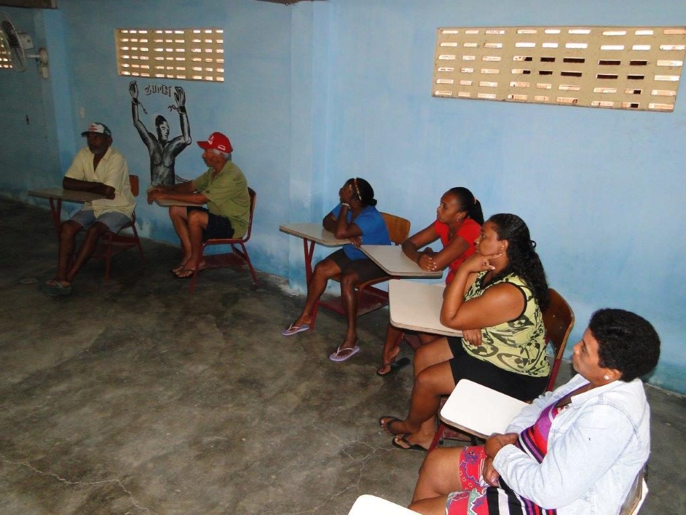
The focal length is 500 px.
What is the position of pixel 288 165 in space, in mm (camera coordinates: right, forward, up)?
(-516, 4680, 864)

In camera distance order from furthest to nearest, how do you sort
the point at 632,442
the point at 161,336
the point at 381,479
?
the point at 161,336 → the point at 381,479 → the point at 632,442

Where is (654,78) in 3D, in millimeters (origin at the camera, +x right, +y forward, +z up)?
(1889, 3006, 1084)

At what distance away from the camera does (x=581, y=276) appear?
3.52 metres

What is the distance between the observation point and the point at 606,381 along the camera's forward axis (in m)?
1.48

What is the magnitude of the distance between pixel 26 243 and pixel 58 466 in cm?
391

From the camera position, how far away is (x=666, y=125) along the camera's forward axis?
3031mm

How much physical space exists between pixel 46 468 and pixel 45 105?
5268 millimetres

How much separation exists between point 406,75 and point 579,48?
1.22 m

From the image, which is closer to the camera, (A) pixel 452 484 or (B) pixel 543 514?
(B) pixel 543 514

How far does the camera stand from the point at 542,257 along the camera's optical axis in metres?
3.63

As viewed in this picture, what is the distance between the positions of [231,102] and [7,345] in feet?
9.29

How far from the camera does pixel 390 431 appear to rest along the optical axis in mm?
2789

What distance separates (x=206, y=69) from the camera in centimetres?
493

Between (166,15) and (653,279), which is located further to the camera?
(166,15)

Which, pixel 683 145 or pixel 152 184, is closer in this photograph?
pixel 683 145

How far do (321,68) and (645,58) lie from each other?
7.64 feet

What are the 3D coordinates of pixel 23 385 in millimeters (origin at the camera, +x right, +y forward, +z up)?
(-1990, 3080, -798)

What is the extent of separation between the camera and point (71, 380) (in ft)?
10.4

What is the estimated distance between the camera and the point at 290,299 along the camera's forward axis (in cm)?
454

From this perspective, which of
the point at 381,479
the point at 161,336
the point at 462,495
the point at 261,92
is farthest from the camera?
the point at 261,92

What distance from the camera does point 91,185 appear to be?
178 inches

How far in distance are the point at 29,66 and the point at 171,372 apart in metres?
5.17
